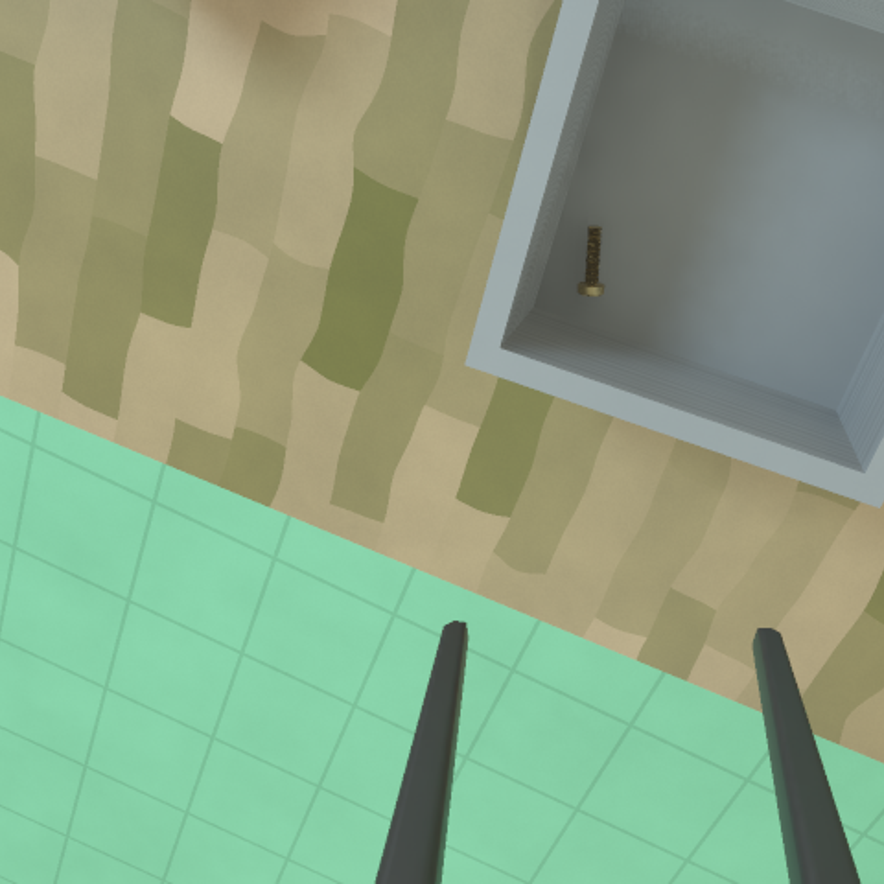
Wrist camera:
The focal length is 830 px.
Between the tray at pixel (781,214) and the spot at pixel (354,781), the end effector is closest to the tray.
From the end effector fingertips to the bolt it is 11.9 centimeters.
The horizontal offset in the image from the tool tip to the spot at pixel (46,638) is 21.1 centimeters left.
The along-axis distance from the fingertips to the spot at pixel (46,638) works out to 9.2 centimeters.
